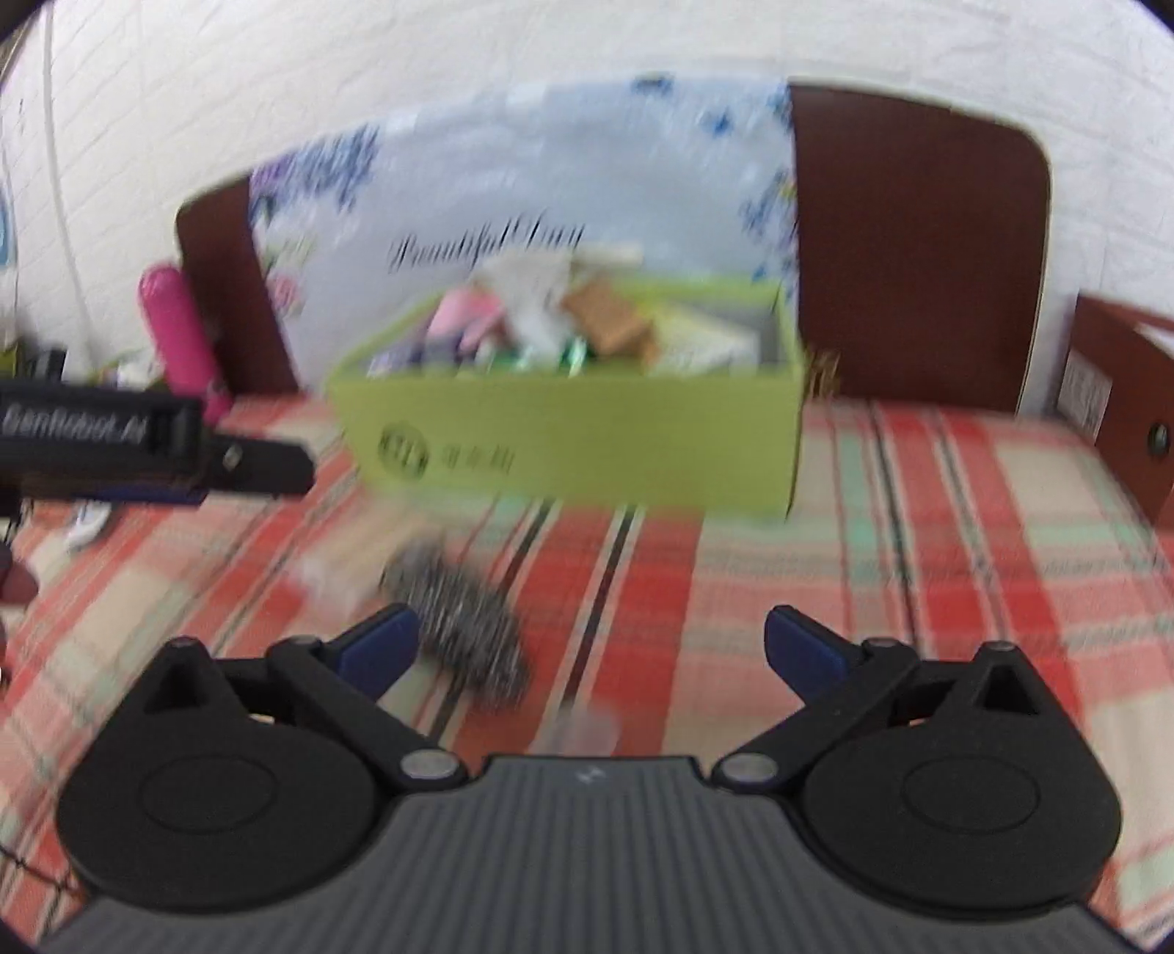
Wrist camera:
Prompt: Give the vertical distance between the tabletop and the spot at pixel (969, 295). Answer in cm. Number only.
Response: 8.9

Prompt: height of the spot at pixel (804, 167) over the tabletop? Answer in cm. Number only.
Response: 17.0

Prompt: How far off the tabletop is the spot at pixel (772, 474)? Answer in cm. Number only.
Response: 3.3

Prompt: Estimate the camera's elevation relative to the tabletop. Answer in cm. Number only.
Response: 20.5

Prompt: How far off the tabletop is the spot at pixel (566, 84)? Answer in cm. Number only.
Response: 23.8

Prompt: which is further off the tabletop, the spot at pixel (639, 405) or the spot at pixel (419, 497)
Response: spot at pixel (639, 405)

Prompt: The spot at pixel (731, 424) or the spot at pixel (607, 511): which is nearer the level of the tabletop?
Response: spot at pixel (607, 511)

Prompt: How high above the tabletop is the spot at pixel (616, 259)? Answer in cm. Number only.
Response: 10.0

